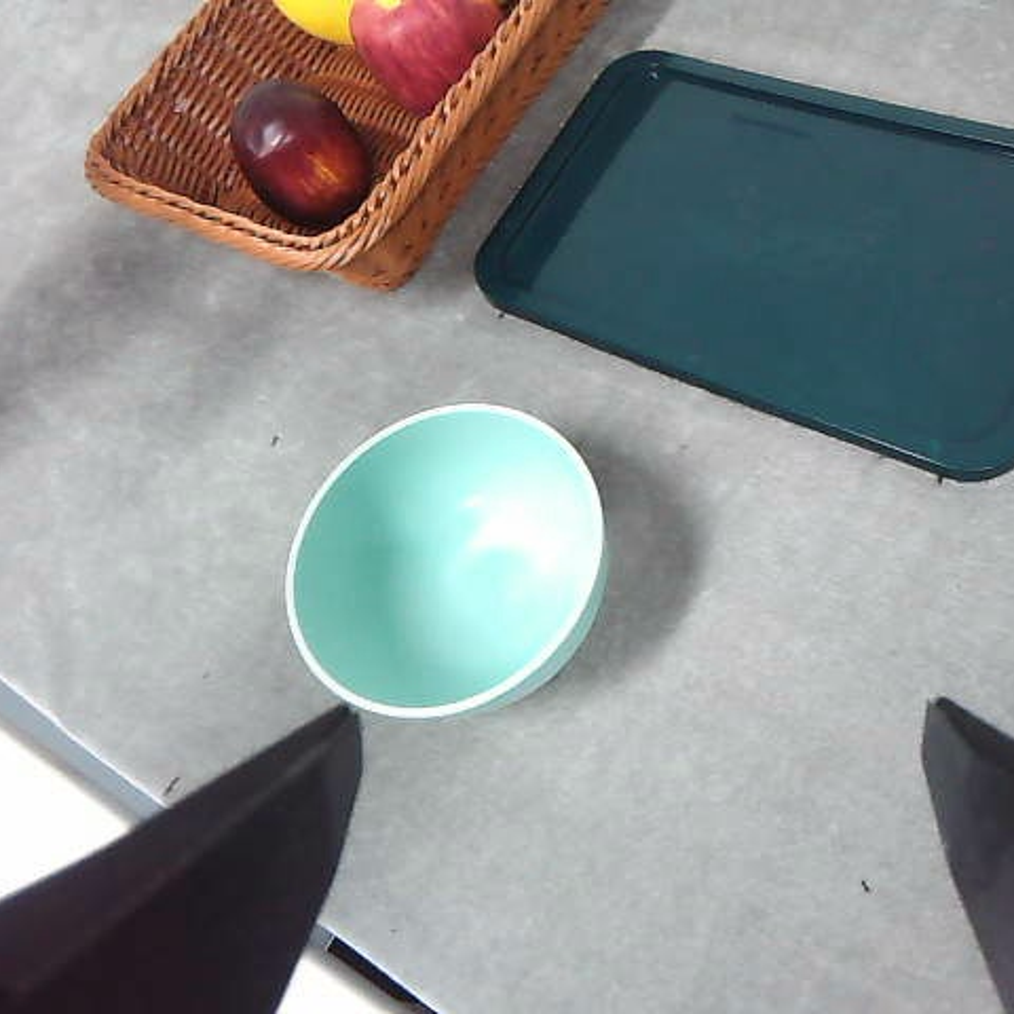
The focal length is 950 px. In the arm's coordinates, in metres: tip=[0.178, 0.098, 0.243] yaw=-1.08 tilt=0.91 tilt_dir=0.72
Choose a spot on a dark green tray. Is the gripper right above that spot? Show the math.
Dark green tray: at (818, 254)
Where the gripper would land: (826, 915)
Gap right in the image ≈ 0.020 m
Gap up in the image ≈ 0.265 m
Image right, in the arm's axes = (cos(yaw), sin(yaw)) = (cos(-1.08), sin(-1.08)) = (0.471, -0.882)
Image up, in the arm's axes = (-sin(yaw), cos(yaw)) = (0.882, 0.471)
Move = gap right × image right + gap up × image up = 0.020 × (0.471, -0.882) + 0.265 × (0.882, 0.471) = (0.243, 0.107) m
Target = tip + move = (0.178, 0.098) + (0.243, 0.107) = (0.421, 0.205) m
Distance to move = √(0.243² + 0.107²) = 0.266 m
Lined up (within 0.02 m)? 0.266 ≥ 0.02, so no
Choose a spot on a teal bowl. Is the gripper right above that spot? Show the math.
Teal bowl: at (448, 558)
Where the gripper would land: (826, 915)
Gap right in the image ≈ -0.144 m
Gap up in the image ≈ 0.138 m
Image right, in the arm's axes = (cos(yaw), sin(yaw)) = (cos(-1.08), sin(-1.08)) = (0.471, -0.882)
Image up, in the arm's axes = (-sin(yaw), cos(yaw)) = (0.882, 0.471)
Move = gap right × image right + gap up × image up = -0.144 × (0.471, -0.882) + 0.138 × (0.882, 0.471) = (0.054, 0.192) m
Target = tip + move = (0.178, 0.098) + (0.054, 0.192) = (0.232, 0.290) m
Distance to move = √(0.054² + 0.192²) = 0.199 m
Lined up (within 0.02 m)? 0.199 ≥ 0.02, so no
